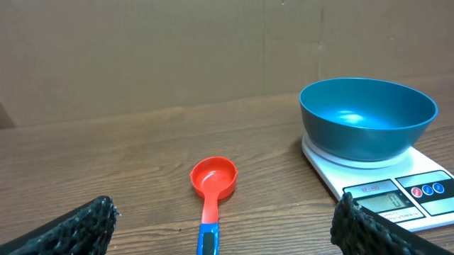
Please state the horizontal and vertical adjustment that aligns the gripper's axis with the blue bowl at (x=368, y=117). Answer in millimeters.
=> 235 mm right, 80 mm down
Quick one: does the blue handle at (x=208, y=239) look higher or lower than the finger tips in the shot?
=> lower
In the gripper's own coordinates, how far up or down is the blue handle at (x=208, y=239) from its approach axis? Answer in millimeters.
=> 149 mm down
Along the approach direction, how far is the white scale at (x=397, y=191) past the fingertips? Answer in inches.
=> 5.8 in
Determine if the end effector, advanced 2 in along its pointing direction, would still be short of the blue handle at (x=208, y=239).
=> yes
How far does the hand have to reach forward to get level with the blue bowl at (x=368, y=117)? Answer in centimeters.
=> 28.2 cm
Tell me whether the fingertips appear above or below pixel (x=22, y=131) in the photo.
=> below
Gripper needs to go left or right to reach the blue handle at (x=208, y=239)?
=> left
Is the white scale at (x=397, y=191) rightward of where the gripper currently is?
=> yes
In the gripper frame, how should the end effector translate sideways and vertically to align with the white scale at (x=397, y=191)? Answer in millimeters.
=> 208 mm right, 121 mm down
